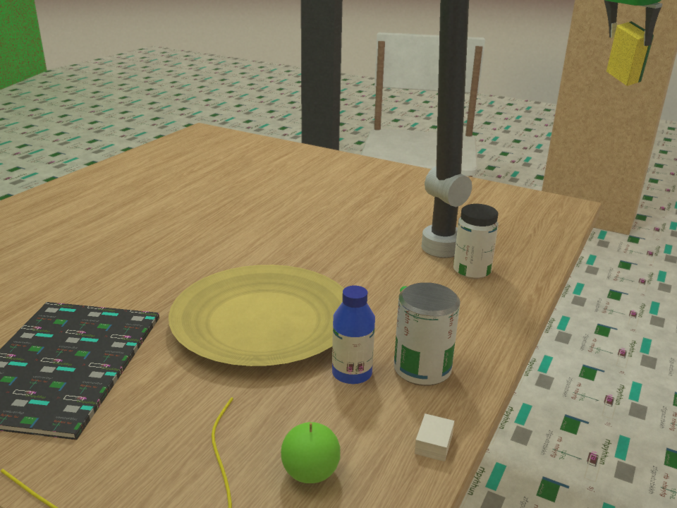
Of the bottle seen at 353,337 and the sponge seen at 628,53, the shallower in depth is the bottle.
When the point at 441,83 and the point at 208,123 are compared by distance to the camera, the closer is the point at 441,83.
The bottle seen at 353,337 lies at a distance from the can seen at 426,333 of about 9 centimetres.
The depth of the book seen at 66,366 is 84 centimetres.
